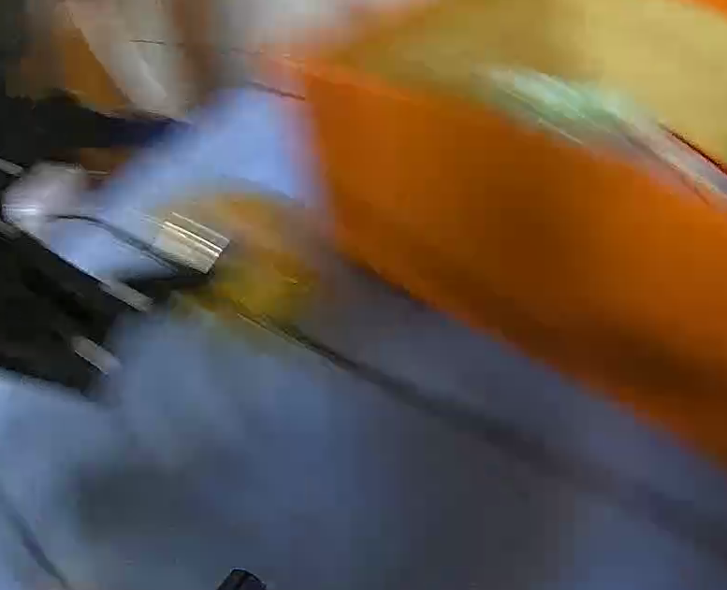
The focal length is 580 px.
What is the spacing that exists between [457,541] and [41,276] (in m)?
0.185

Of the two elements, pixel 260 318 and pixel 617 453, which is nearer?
pixel 617 453

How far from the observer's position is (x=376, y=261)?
276 mm

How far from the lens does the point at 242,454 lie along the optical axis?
0.238 m

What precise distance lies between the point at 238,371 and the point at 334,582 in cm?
10.5

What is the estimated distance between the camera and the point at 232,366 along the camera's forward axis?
0.264 metres

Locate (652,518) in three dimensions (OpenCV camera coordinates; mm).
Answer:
(110, 85, 190)

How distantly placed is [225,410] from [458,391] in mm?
104

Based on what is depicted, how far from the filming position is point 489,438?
0.224m

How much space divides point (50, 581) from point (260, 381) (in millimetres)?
145

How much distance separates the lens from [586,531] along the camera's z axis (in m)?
0.194

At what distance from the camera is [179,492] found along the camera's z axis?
234mm

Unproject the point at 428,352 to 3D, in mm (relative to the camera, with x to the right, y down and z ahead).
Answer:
(28, 25, 249)

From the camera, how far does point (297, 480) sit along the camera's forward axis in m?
0.228

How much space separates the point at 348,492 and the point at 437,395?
5.5 centimetres

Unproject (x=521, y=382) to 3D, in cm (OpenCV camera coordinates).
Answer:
(6.6, 3.6, 23.2)

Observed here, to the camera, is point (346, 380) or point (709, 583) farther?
point (346, 380)

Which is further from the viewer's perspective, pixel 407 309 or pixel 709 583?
pixel 407 309

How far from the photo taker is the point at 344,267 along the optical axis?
0.933ft

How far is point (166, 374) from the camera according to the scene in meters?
0.268

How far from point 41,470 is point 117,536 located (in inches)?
2.42
